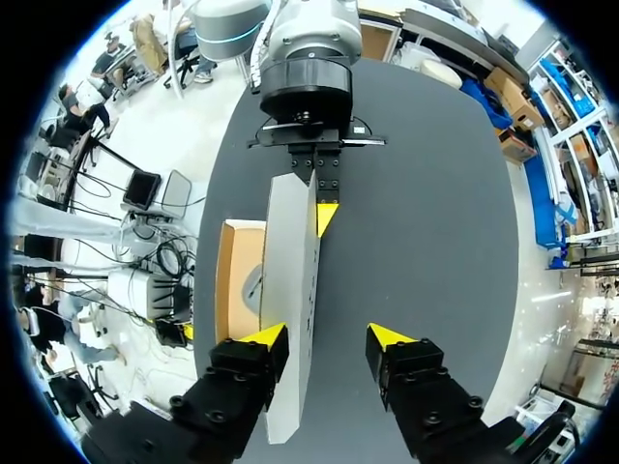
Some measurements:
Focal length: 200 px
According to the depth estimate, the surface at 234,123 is 330 millimetres from the camera.
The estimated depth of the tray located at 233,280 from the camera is 298 millimetres.
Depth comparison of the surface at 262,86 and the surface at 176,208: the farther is the surface at 176,208.
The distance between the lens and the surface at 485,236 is 334 millimetres.
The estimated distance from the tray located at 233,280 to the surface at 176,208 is 895 millimetres.
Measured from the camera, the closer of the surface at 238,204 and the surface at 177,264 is the surface at 238,204.
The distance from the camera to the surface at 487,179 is 350 millimetres.
